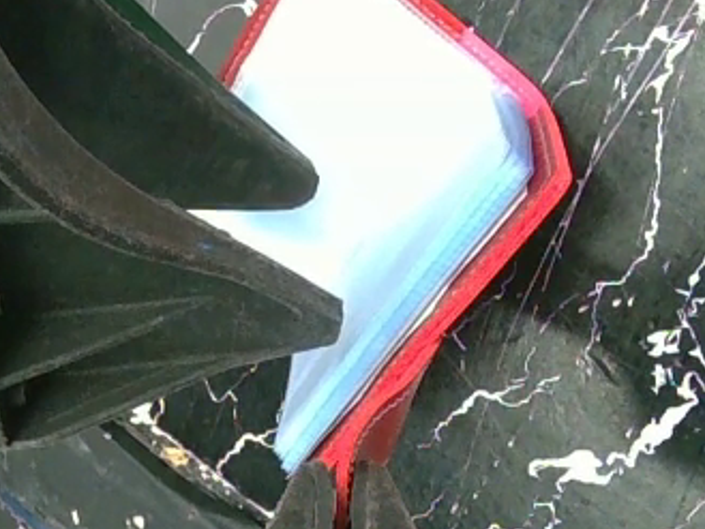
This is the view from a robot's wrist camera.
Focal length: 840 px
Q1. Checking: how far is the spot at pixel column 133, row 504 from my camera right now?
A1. Somewhere near 320 mm.

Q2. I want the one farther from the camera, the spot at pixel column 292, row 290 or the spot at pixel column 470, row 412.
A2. My answer is the spot at pixel column 470, row 412.

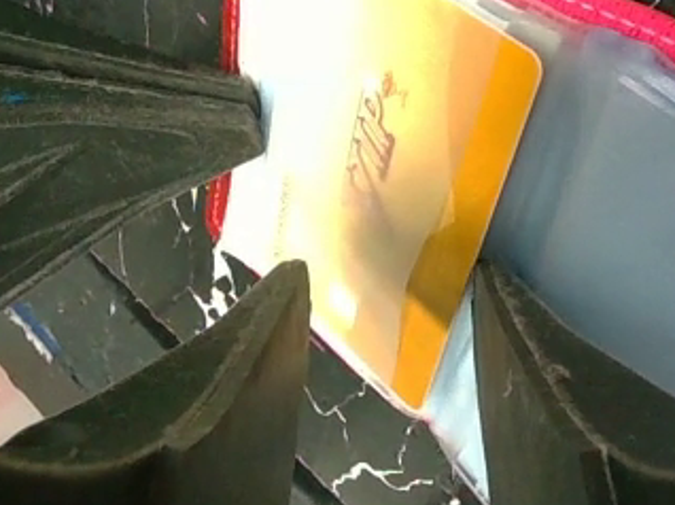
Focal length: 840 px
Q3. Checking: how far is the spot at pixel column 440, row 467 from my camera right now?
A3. Somewhere near 194 mm.

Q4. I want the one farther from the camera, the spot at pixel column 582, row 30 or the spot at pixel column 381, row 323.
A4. My answer is the spot at pixel column 381, row 323.

